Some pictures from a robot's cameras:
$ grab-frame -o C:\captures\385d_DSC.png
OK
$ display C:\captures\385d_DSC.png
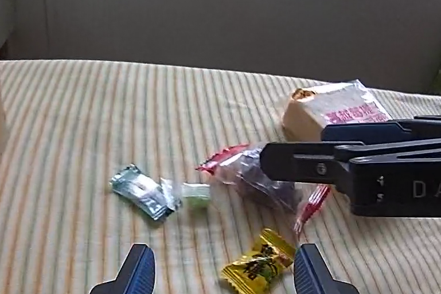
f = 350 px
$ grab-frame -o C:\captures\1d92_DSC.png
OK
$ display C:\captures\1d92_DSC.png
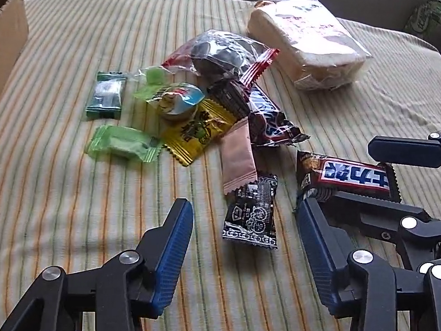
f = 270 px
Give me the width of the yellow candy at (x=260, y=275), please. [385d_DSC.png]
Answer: 0.9 inches
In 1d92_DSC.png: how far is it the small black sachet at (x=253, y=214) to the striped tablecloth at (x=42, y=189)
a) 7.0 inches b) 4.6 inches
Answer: b
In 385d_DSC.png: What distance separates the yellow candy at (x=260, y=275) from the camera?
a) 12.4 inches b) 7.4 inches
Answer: b
